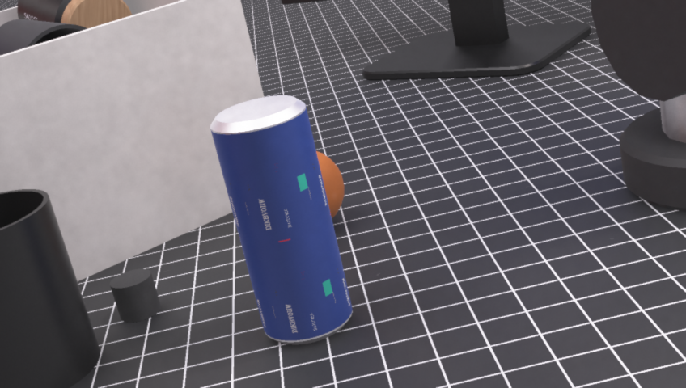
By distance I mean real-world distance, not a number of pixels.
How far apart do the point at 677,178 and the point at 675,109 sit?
0.160 ft

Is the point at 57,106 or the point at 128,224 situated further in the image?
the point at 128,224

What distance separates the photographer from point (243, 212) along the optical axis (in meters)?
0.54

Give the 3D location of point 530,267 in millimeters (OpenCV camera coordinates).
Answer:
(112, 44, 592)

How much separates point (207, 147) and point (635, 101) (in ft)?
1.19

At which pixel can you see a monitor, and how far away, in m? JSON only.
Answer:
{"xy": [476, 46], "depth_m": 1.105}

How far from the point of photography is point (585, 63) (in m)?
0.98

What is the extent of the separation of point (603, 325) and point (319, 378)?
151 mm

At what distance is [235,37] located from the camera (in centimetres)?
76.9

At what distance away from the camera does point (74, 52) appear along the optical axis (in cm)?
69.5

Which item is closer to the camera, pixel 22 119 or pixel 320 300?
pixel 320 300

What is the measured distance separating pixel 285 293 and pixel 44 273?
5.35 inches

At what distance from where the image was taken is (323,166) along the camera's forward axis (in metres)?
0.70

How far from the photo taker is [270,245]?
537 millimetres

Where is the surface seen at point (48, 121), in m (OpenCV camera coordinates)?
(-0.205, -0.050, 0.691)

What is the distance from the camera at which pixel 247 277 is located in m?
0.67

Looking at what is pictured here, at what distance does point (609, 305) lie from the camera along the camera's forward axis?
531mm

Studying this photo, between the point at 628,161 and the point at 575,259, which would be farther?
the point at 628,161
